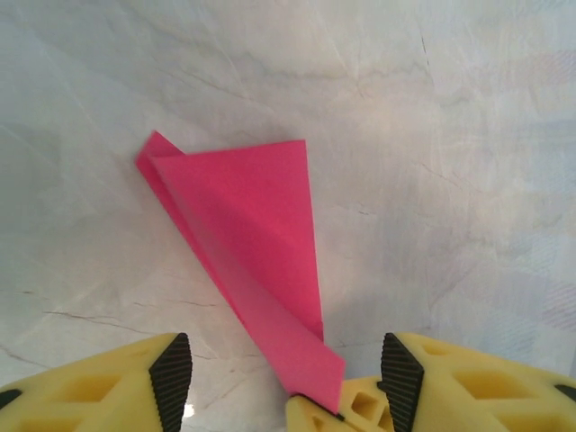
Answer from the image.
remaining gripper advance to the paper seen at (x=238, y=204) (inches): 2.8
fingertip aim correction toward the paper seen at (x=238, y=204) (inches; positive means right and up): -0.8, 0.4
